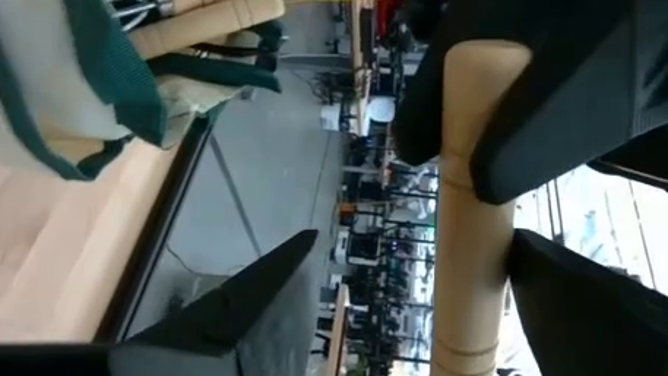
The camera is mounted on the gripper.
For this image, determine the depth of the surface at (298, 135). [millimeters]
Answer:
4753 mm
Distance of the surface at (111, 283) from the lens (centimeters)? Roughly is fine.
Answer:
43 cm
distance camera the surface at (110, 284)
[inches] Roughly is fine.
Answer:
17 in
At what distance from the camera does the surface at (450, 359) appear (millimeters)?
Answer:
105 mm
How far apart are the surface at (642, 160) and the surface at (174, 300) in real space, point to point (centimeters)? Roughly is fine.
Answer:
259 cm
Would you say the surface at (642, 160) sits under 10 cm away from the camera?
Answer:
nope
